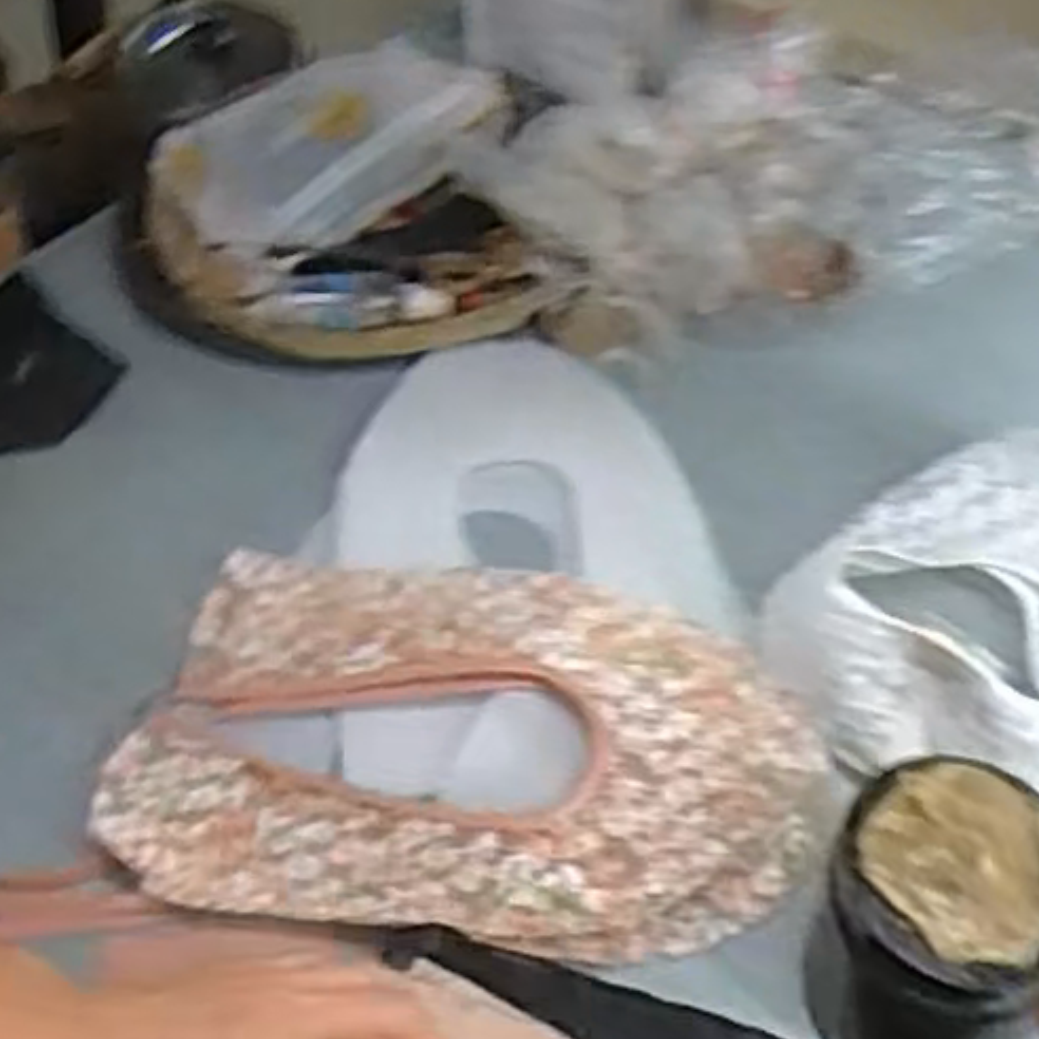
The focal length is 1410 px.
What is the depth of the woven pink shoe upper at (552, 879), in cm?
67.0
